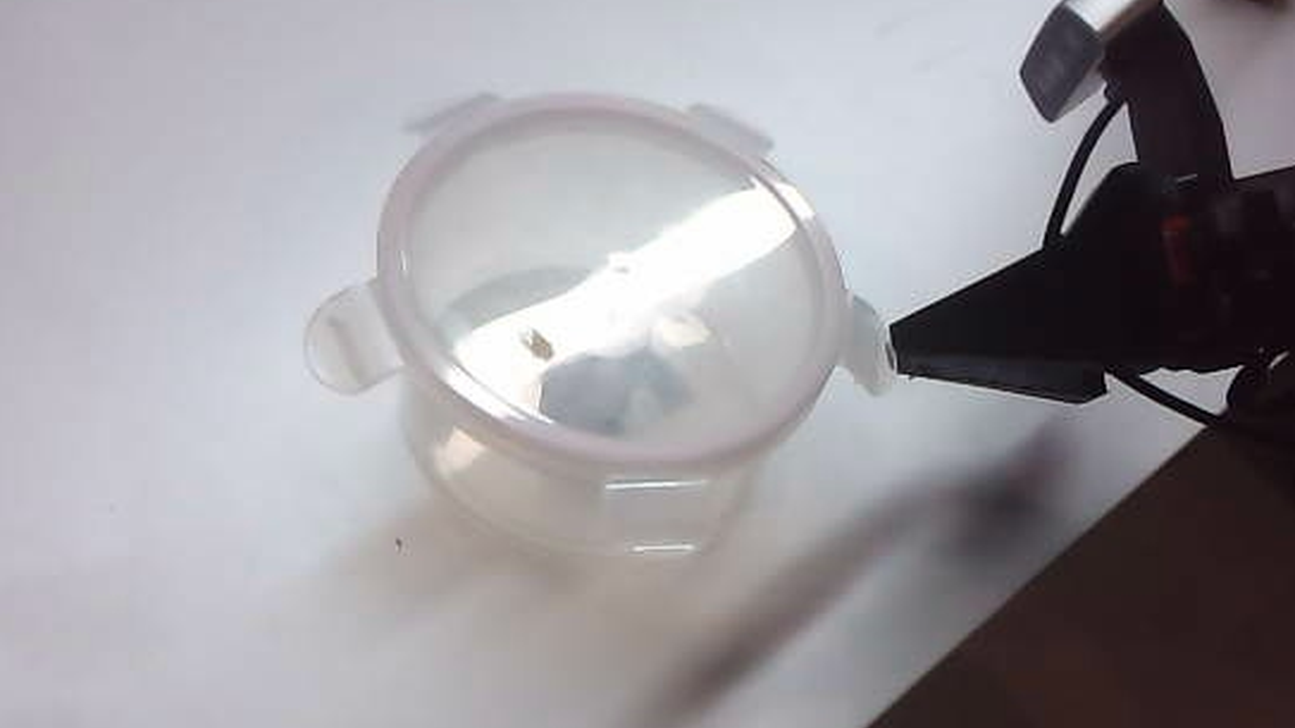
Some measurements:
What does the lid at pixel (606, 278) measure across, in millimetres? I'd estimate 155 mm.
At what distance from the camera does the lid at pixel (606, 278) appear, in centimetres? 39.0 cm from the camera.
